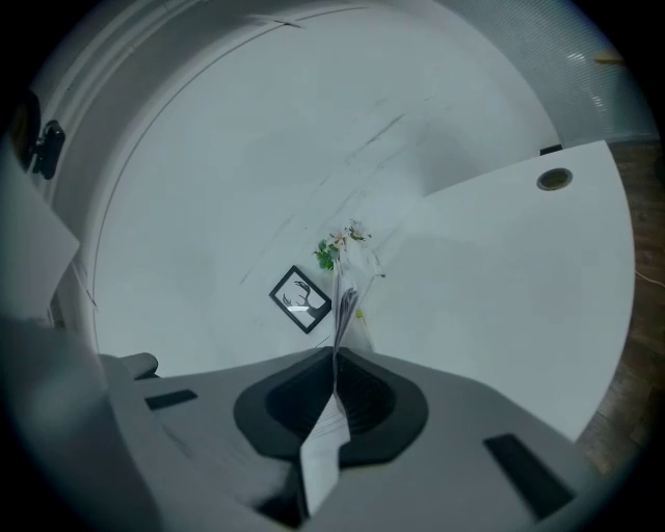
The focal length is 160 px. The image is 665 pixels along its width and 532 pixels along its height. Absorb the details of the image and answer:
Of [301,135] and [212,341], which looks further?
[212,341]

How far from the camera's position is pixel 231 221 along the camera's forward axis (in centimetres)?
51.2

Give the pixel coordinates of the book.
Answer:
(345, 307)

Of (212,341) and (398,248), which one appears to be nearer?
(398,248)

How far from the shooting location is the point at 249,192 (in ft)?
1.647

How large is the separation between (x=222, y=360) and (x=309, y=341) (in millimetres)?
473

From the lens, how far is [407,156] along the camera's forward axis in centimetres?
52.4

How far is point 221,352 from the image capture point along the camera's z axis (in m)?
0.588

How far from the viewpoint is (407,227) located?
49.4 cm

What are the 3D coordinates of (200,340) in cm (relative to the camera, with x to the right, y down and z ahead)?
(-63.6, 33.6, 57.1)

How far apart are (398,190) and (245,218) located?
1.916 feet

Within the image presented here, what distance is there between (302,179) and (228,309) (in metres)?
0.585

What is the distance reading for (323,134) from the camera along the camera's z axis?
0.489 metres

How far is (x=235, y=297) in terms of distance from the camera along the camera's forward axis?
0.556 meters

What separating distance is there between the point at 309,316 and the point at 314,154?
59.0cm

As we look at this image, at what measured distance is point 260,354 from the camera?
60.0 centimetres

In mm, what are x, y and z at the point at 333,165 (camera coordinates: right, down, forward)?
(-5, -379, 512)

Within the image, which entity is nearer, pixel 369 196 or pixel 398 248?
pixel 398 248
